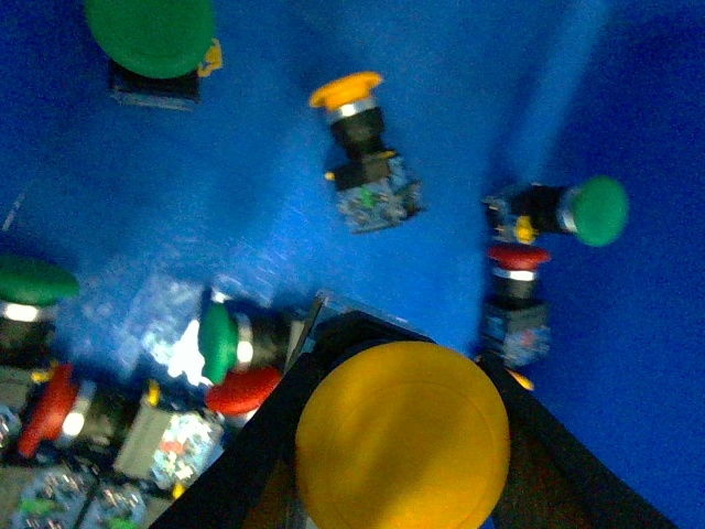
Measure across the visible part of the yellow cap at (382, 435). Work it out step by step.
True size: about 3.8 cm
Endpoints: (296, 435), (508, 435)
Apparent size = 508 - 296 = 212 px
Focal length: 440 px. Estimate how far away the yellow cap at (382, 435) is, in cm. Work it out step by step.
Distance from the camera = focal length * true size / apparent size = 440 * 3.8 / 212 = 7.9 cm
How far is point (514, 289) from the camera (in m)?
0.266
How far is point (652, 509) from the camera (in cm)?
6.3
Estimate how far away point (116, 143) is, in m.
0.193
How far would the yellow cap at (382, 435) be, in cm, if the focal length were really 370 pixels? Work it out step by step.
Distance from the camera = focal length * true size / apparent size = 370 * 3.8 / 212 = 6.6 cm
